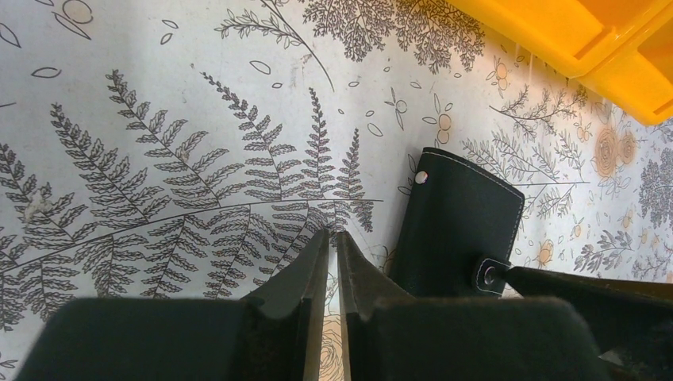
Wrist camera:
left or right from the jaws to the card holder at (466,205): Right
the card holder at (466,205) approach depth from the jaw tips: 29 millimetres
